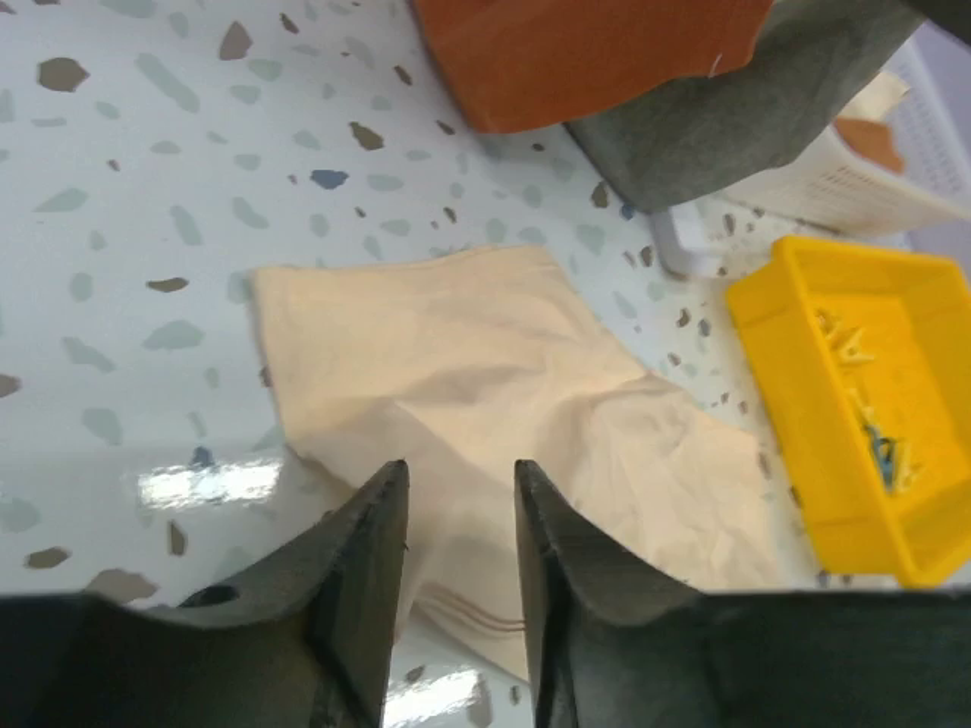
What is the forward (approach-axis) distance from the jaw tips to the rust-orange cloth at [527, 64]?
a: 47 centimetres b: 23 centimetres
b: 23 centimetres

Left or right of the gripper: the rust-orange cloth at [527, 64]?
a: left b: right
b: right

